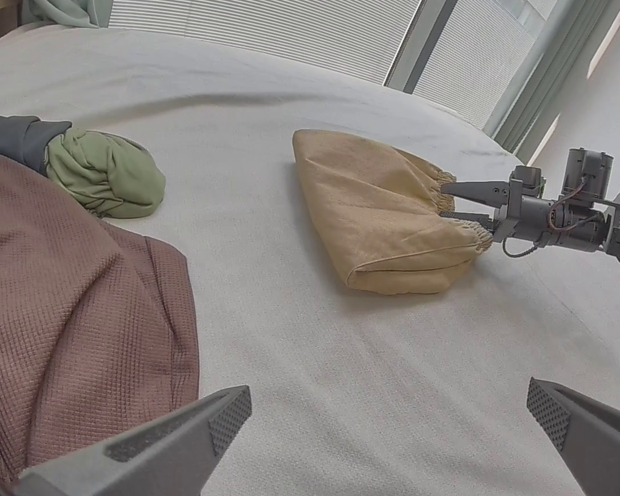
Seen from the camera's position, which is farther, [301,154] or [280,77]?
[280,77]

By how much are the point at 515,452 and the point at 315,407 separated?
0.17 meters

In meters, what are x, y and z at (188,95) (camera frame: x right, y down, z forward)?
(-0.219, -0.256, 0.476)

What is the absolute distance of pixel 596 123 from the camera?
4.022ft

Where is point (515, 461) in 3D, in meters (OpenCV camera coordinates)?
(0.154, 0.178, 0.168)

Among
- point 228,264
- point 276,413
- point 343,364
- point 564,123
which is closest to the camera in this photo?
point 276,413

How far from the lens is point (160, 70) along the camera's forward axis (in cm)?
54.6

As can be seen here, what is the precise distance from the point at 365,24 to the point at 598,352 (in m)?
1.46

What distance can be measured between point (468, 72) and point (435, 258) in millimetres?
1589

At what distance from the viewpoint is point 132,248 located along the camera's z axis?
22.7 centimetres

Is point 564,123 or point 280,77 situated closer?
point 280,77

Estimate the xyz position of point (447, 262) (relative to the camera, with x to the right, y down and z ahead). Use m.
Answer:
(0.145, 0.016, 0.292)

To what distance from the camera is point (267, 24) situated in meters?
1.03

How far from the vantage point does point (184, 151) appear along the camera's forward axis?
360 millimetres

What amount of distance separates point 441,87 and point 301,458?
1697 millimetres

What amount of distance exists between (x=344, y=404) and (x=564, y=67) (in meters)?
2.24

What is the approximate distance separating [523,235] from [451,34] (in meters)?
1.40

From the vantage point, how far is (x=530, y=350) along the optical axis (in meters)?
0.26

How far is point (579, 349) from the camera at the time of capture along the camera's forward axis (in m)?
0.28

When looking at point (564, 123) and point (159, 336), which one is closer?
point (159, 336)

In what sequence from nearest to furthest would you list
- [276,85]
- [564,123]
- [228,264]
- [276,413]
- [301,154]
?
1. [276,413]
2. [228,264]
3. [301,154]
4. [276,85]
5. [564,123]

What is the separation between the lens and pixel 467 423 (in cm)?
19.3

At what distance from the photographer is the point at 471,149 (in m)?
0.83
